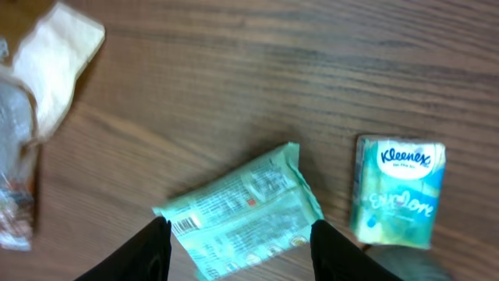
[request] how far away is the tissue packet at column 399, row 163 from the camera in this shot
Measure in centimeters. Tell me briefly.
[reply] The tissue packet at column 399, row 163 is at a depth of 16.5 centimeters.
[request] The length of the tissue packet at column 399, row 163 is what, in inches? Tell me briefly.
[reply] Lengthwise, the tissue packet at column 399, row 163 comes in at around 2.9 inches.
